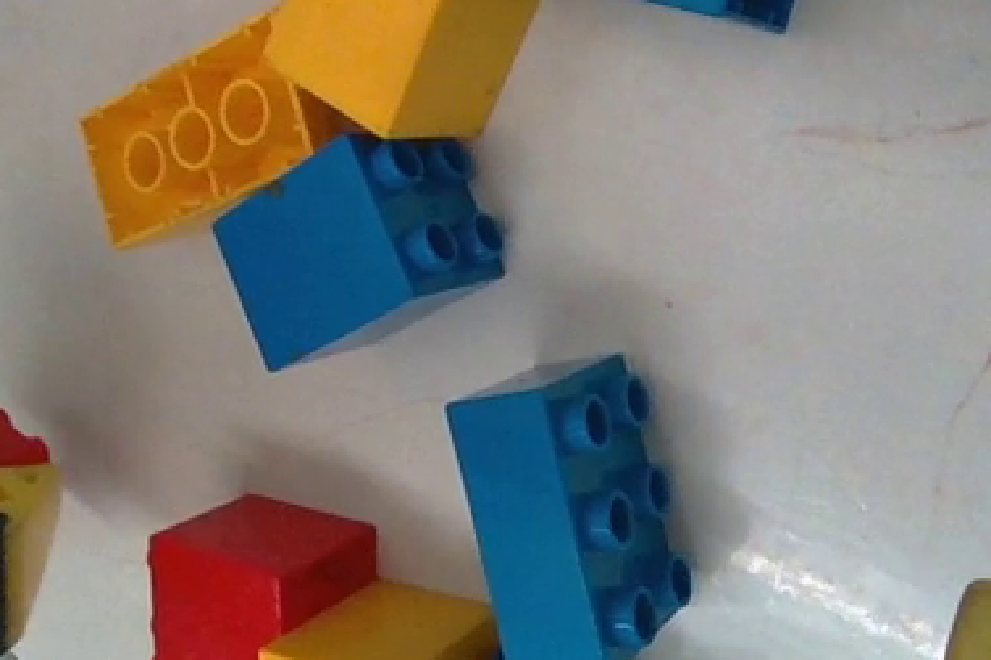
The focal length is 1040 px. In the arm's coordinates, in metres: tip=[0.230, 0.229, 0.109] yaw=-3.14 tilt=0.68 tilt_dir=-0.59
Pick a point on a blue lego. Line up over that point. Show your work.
Blue lego: pixel (566, 493)
Going straight down, the gripper lands at: (758, 404)
Offset right in the image ~ -0.021 m
Offset up in the image ~ -0.011 m
Image right, in the arm's axes = (cos(yaw), sin(yaw)) = (cos(-3.14), sin(-3.14)) = (-1.000, -0.002)
Image up, in the arm's axes = (-sin(yaw), cos(yaw)) = (0.002, -1.000)
Move = offset right * image right + offset up * image up = -0.021 * (-1.000, -0.002) + (-0.011) * (0.002, -1.000) = (0.021, 0.011) m
Goal = tip + move = (0.230, 0.229) + (0.021, 0.011) = (0.251, 0.240) m
Length of the move = sqrt(0.021**2 + 0.011**2) = 0.024 m
Lined up already (within 0.02 m)? 0.024 >= 0.02, so no
